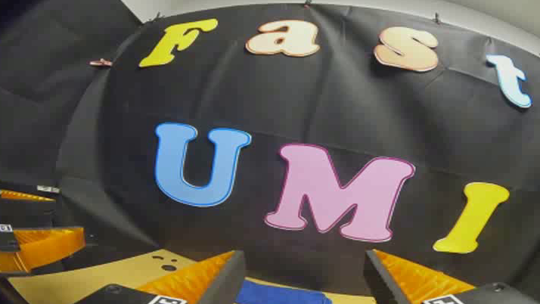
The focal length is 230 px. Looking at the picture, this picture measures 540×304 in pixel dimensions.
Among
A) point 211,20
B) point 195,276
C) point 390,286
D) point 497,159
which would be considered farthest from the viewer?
point 211,20

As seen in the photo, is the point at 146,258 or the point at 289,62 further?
the point at 146,258

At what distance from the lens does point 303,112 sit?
59.6 cm

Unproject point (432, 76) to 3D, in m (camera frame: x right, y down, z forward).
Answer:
(0.454, -0.278, 0.504)

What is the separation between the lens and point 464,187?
469 millimetres

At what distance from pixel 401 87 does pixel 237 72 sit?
18.64 inches

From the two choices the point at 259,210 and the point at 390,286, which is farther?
the point at 259,210

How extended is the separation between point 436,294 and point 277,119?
57.9cm

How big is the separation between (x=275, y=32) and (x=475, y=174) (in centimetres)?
79.1

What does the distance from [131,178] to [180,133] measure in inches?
10.44

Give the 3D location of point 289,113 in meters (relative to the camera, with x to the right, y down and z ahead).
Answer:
(0.049, -0.119, 0.605)

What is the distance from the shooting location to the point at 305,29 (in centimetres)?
61.5

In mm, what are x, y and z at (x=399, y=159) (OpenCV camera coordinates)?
(334, 16, 529)

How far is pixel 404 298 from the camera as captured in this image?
0.064 metres

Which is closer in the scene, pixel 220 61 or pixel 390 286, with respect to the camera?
pixel 390 286

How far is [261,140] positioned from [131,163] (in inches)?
18.86

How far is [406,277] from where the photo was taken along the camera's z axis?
0.083 m

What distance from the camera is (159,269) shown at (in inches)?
25.96

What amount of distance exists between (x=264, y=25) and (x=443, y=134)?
0.678 m

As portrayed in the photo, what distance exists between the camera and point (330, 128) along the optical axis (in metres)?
0.578

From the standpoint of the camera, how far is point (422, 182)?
50.9cm

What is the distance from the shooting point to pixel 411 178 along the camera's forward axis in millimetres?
518

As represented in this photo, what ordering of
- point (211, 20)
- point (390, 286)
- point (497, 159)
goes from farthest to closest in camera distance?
point (211, 20) → point (497, 159) → point (390, 286)
